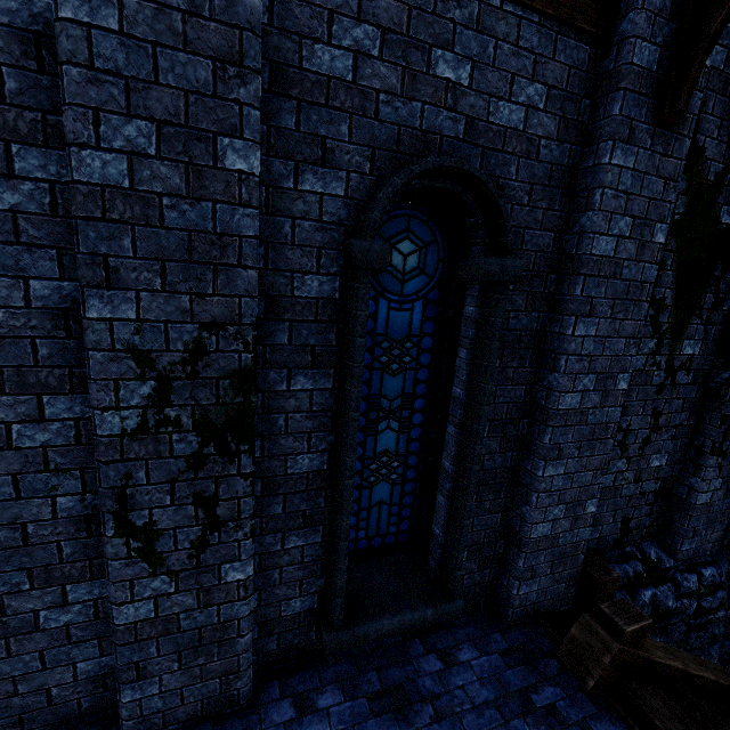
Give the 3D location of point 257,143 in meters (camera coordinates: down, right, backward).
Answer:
(-1.36, -0.66, -2.24)

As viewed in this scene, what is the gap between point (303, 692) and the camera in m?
3.38

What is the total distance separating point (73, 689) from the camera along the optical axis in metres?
2.97

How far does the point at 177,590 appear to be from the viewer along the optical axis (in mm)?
2748

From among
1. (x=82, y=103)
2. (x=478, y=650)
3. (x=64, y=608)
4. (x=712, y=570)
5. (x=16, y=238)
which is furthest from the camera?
(x=712, y=570)

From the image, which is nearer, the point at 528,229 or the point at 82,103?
the point at 82,103

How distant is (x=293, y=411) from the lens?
301 cm

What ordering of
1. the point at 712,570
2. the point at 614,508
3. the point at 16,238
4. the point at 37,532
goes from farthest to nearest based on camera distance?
1. the point at 712,570
2. the point at 614,508
3. the point at 37,532
4. the point at 16,238

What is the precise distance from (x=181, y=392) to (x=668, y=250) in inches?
199

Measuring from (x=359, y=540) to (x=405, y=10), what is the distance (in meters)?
4.74

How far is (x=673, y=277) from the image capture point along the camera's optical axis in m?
4.15

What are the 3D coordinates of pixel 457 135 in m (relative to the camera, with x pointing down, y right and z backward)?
(-1.83, 0.74, -2.91)

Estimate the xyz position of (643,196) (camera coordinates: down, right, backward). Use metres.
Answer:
(-1.54, 2.55, -3.34)

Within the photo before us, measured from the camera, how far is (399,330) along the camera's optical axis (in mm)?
3652

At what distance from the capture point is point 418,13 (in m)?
2.60

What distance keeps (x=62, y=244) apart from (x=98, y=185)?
527 mm

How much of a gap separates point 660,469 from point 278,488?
5.14 metres

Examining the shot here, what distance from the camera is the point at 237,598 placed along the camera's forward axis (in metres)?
2.94

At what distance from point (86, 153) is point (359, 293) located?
174 cm

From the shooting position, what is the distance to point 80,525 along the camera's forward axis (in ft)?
8.80

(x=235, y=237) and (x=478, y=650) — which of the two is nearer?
(x=235, y=237)

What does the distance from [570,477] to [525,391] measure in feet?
3.60
